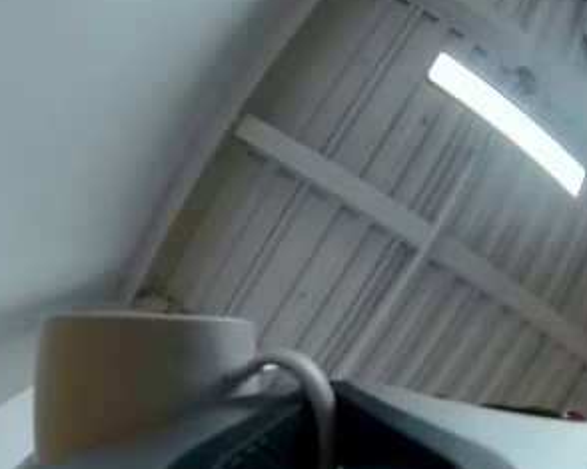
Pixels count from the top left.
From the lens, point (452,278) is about 1865 mm away.
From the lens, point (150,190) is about 1430 mm away.
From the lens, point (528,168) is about 1805 mm away.
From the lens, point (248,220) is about 1907 mm away.
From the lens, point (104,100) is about 856 mm away.
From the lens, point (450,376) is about 1891 mm away.
